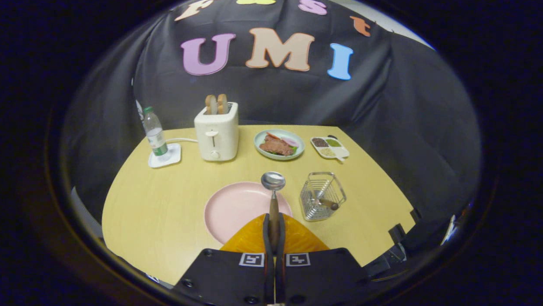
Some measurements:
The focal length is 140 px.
Q1. Do you think the small divided dish at (x=329, y=147) or the white toaster at (x=216, y=132) is closer to the camera?
[A] the small divided dish
[B] the white toaster
A1. B

Q2. Which object lies further away from the lens, the pink plate at (x=232, y=207) or point (x=390, y=125)?
[A] point (x=390, y=125)
[B] the pink plate at (x=232, y=207)
A2. A

Q3. Tell me if point (x=381, y=202) is beyond 20 centimetres from the camera.
[A] No
[B] Yes
A3. B

Q4. How far into the scene is point (x=214, y=138), counting from the camera?
[A] 23 centimetres
[B] 69 centimetres
[C] 40 centimetres
[D] 117 centimetres
A4. C

Q5. What's the range from the camera to point (x=305, y=57)?
[A] 118 centimetres
[B] 61 centimetres
[C] 31 centimetres
A5. B

Q6. At what distance from the camera does point (x=188, y=250) appear?
[A] 11 centimetres
[B] 20 centimetres
A6. B

Q7. depth of point (x=201, y=229)
[A] 39 centimetres
[B] 26 centimetres
A7. B

Q8. Tell me the distance between the camera and point (x=161, y=163).
[A] 100 centimetres
[B] 40 centimetres
[C] 157 centimetres
[D] 63 centimetres
A8. B

